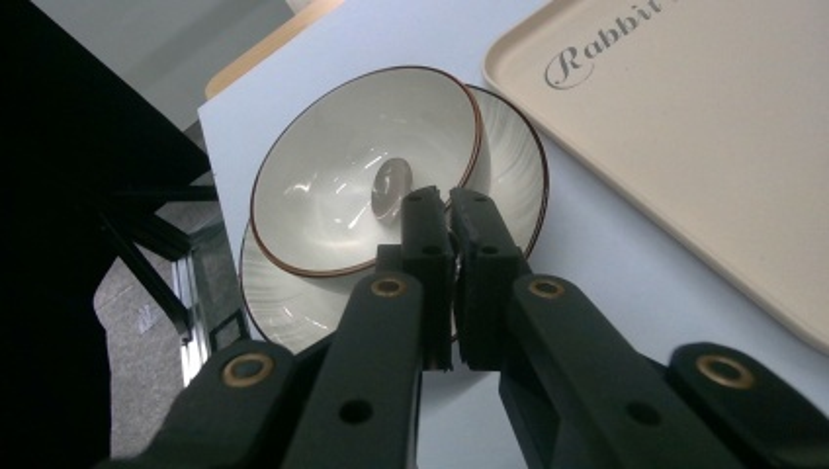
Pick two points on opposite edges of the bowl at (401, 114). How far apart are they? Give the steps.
Actual span ≈ 11.4 cm
Edge pixels: (256, 238), (474, 99)
Apparent span = √((474 - 256)² + (238 - 99)²) = 259 px
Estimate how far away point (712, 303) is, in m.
0.171
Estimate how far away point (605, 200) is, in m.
0.214
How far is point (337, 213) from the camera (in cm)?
22.6
